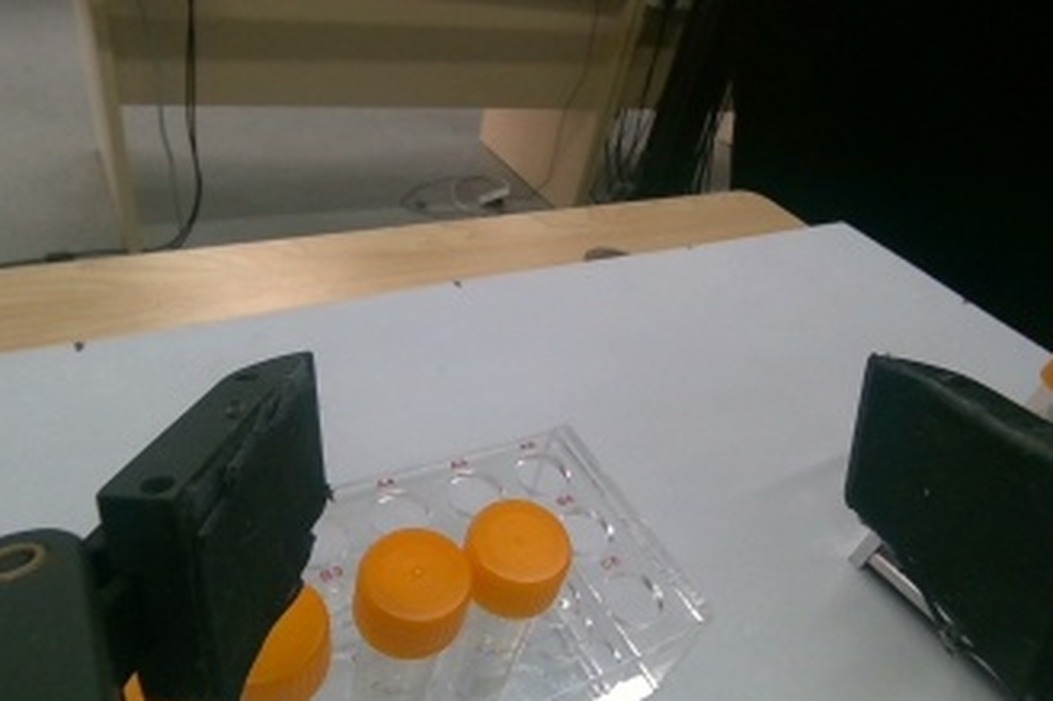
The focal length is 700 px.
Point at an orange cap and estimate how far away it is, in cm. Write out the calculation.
Position in the image: (414, 584)
Opposite edges: (411, 529), (411, 657)
Size in pixels = 657 - 529 = 128 px
True size ≈ 2.2 cm
Depth = focal length · true size / size in pixels = 700 · 2.2 / 128 = 12.0 cm
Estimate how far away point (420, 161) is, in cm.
217.9
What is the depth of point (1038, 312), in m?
1.021
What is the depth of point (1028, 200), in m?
1.003
